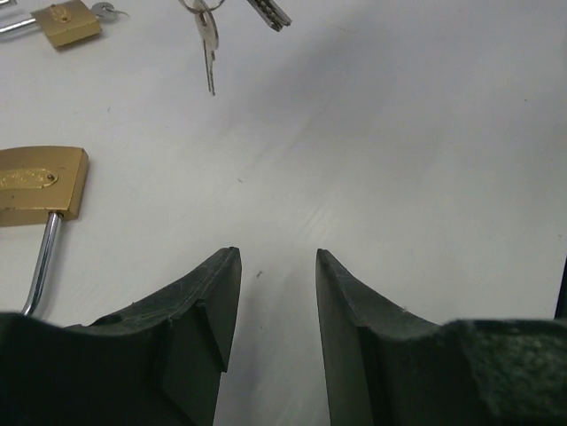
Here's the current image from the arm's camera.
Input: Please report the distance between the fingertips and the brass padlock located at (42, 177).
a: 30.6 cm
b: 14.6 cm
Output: b
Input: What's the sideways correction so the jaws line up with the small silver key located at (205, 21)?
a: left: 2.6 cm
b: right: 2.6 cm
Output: a
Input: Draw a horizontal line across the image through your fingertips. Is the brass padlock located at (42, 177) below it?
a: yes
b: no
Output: b
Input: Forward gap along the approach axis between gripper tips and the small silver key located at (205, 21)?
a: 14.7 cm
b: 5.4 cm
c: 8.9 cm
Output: b
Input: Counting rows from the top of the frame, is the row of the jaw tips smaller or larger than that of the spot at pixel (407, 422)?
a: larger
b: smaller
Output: b
